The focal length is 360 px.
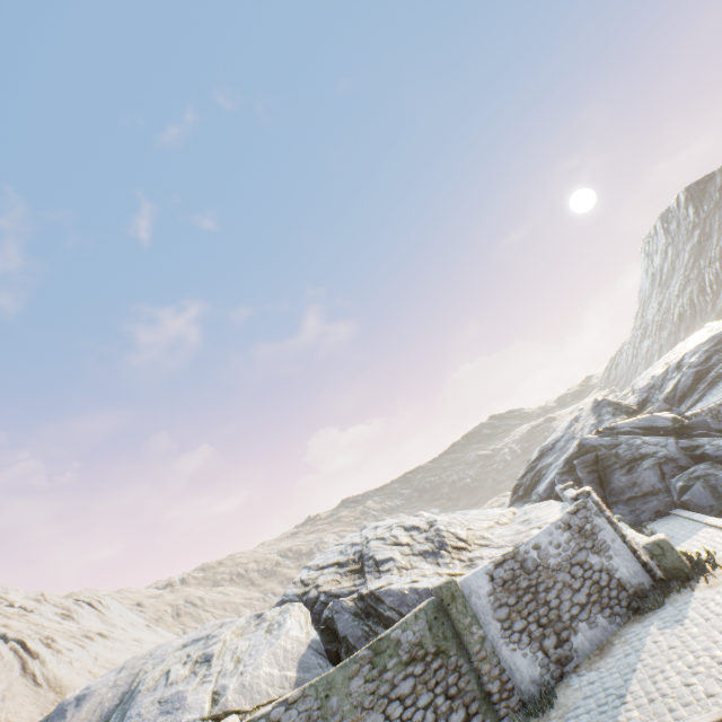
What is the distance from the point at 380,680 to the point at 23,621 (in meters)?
46.7

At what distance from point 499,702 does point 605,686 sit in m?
2.45

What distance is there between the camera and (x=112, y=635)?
39781 mm

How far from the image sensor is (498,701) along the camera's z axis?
8836 millimetres

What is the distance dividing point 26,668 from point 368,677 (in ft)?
112

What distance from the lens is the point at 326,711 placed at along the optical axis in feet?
27.8

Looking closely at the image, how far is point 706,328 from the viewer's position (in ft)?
96.1

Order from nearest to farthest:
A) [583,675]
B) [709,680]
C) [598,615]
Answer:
[709,680] → [583,675] → [598,615]

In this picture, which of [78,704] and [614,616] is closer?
[614,616]

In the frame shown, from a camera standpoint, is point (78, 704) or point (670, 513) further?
point (670, 513)

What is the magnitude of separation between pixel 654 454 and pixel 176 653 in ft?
74.9

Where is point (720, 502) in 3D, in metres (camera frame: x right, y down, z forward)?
(15.30, 6.03, 15.38)

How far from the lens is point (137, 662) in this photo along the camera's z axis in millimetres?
13891

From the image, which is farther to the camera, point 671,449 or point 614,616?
point 671,449

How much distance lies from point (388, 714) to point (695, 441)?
62.8 ft

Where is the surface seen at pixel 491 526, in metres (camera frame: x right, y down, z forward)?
(8.08, 10.25, 22.39)

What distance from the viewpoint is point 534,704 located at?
8.73 metres

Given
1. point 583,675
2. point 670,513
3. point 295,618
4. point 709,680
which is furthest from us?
point 670,513

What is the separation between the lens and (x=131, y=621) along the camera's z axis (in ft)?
193

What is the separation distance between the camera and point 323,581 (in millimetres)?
17219

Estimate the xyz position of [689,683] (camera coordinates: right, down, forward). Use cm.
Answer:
(633, 620, 695)

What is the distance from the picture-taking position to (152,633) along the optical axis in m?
57.5

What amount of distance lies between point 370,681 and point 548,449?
25314 mm
